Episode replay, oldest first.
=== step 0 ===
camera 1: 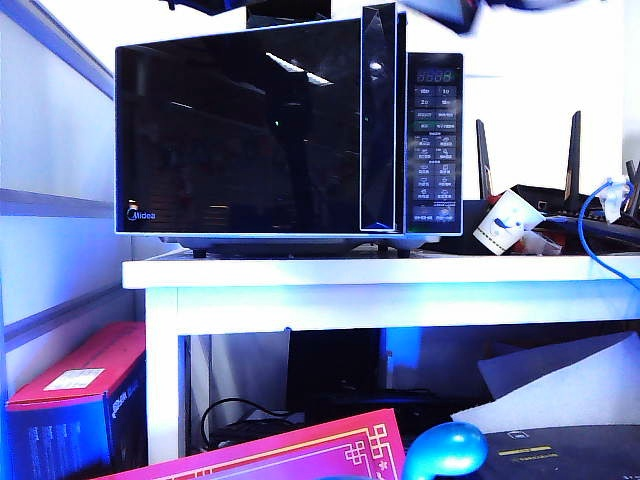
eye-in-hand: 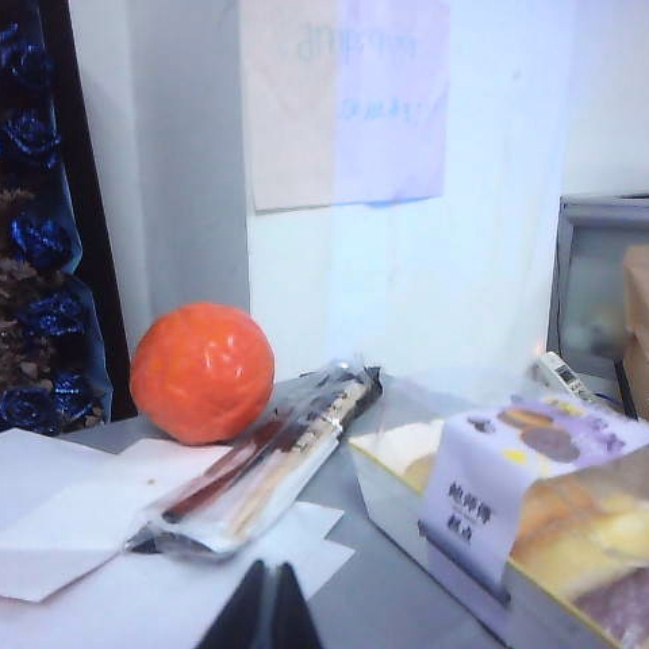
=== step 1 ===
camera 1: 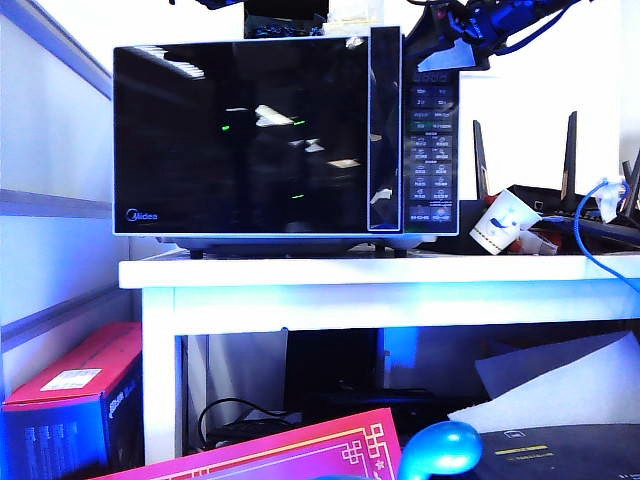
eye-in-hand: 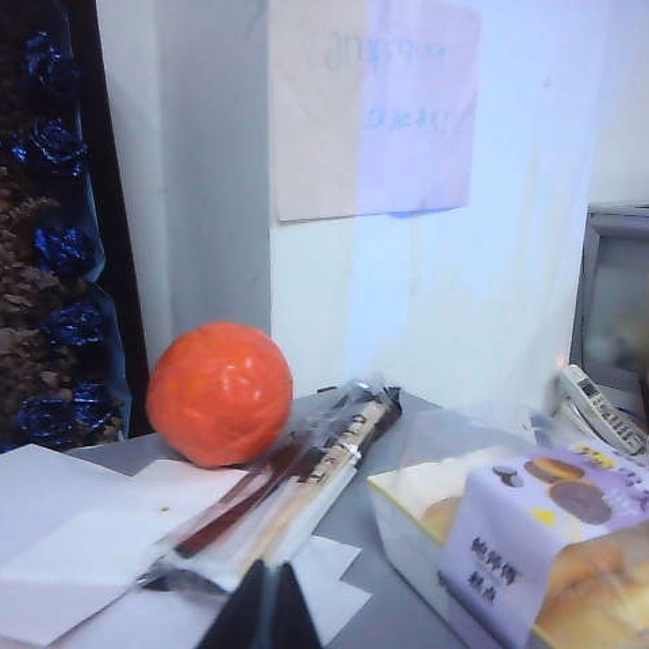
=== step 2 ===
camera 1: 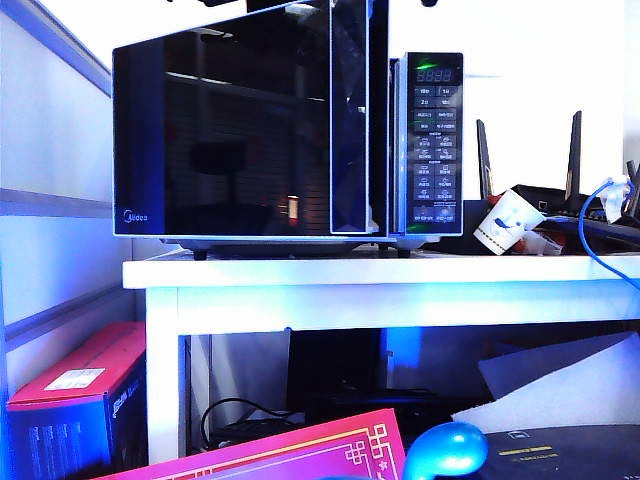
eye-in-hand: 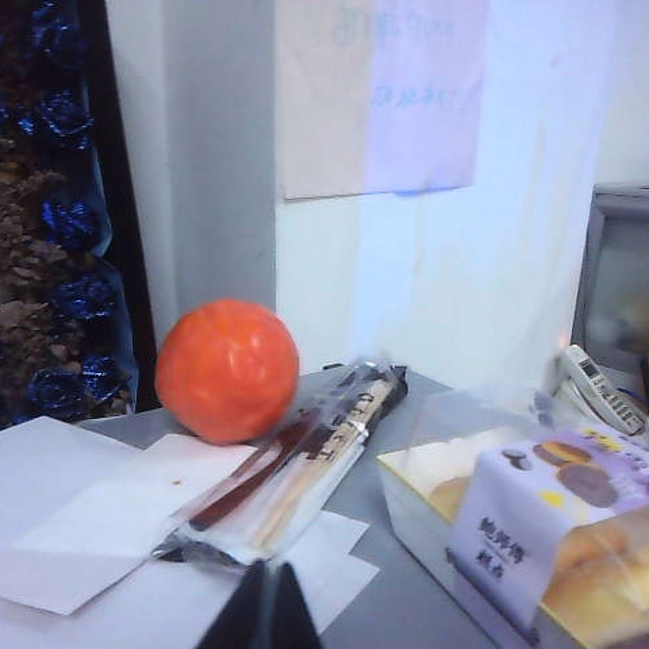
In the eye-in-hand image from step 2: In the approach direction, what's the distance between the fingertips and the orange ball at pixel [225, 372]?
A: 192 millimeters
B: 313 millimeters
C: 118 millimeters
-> A
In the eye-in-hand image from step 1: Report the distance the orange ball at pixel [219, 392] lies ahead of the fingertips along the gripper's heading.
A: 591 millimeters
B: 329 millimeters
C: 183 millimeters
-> C
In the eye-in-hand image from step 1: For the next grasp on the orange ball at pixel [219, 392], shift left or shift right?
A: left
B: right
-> A
